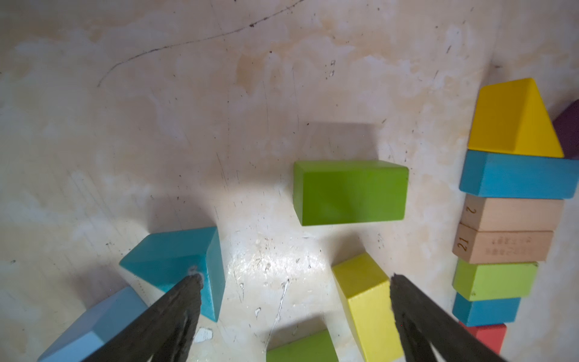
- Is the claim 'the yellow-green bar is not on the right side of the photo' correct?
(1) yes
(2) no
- (2) no
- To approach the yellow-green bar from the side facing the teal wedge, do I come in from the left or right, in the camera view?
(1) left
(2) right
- (1) left
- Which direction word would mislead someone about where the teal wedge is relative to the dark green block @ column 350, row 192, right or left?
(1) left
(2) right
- (2) right
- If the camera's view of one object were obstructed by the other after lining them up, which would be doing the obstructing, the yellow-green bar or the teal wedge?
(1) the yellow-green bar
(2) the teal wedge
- (2) the teal wedge
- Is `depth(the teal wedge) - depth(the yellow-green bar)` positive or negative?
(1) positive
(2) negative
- (2) negative
